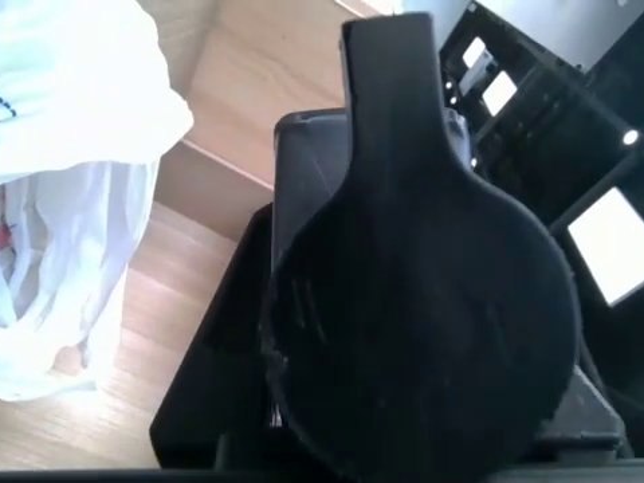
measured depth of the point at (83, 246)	0.45 m.
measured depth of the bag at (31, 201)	0.40 m.
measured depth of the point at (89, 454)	0.48 m.
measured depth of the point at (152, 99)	0.29 m.
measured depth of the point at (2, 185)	0.34 m.
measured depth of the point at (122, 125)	0.27 m.
